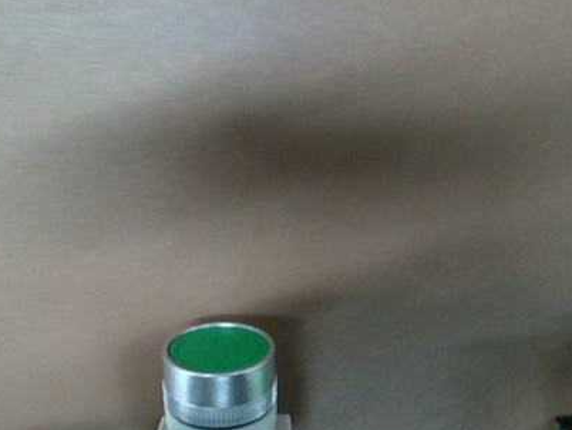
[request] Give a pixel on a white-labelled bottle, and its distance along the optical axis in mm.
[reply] Not in frame
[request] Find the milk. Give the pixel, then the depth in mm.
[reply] Not in this picture
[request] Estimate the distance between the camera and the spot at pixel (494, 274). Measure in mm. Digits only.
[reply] 149
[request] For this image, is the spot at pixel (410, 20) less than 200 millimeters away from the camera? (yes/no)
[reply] Yes
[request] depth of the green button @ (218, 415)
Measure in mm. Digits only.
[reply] 121
